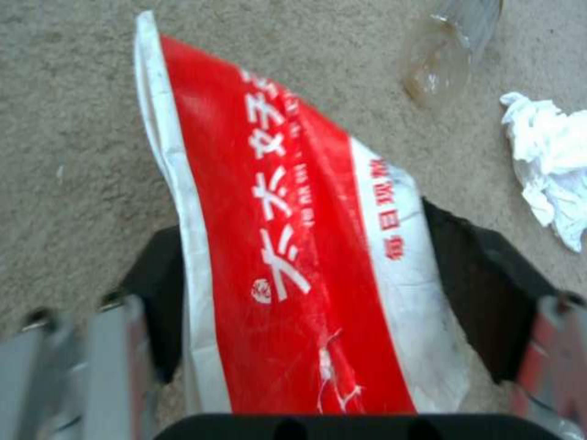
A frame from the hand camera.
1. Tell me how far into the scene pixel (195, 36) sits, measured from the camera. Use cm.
17.8 cm
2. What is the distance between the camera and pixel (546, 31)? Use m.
0.319 m
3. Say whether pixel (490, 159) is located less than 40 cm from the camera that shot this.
yes
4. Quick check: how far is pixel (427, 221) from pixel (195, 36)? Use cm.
15.3 cm
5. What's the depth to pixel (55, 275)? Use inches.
4.8 in
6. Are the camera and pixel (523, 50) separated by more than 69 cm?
no
